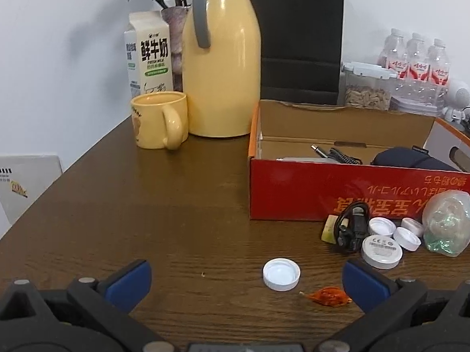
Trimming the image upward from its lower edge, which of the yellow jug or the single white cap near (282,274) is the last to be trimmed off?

the yellow jug

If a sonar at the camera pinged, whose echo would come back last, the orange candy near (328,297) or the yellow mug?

the yellow mug

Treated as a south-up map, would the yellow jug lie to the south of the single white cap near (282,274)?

yes

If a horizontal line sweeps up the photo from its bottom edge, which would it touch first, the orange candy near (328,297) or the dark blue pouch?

the orange candy

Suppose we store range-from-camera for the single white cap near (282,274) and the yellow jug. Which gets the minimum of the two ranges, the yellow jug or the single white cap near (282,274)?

the single white cap

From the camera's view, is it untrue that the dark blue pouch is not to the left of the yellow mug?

no

